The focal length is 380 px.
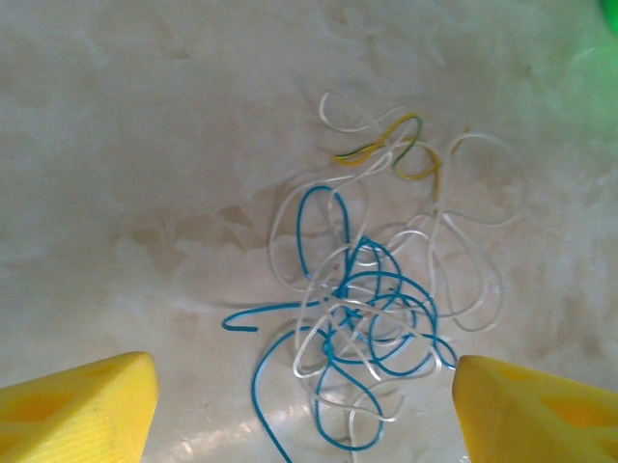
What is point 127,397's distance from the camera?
0.081 m

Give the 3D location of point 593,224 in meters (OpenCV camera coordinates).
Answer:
(0.227, -0.008, 0.293)

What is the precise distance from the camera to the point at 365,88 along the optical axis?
0.649 feet

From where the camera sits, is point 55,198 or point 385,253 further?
point 385,253

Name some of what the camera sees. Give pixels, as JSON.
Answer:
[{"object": "cables", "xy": [372, 299]}]

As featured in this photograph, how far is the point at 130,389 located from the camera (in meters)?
0.082

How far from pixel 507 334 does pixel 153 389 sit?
0.227 metres

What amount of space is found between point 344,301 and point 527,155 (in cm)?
17.7

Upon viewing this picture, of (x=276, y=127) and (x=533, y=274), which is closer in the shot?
(x=276, y=127)

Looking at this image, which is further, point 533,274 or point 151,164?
point 533,274

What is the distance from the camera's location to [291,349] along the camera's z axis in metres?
0.174

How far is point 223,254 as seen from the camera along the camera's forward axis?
0.530 feet

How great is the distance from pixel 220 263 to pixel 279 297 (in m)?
0.031

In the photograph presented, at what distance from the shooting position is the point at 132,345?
0.474 ft

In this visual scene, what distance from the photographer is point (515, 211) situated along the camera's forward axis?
25.0cm

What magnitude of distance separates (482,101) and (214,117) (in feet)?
0.568

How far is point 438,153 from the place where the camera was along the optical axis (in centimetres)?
22.0

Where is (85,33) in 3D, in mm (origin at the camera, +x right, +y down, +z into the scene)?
(-81, -75, 140)
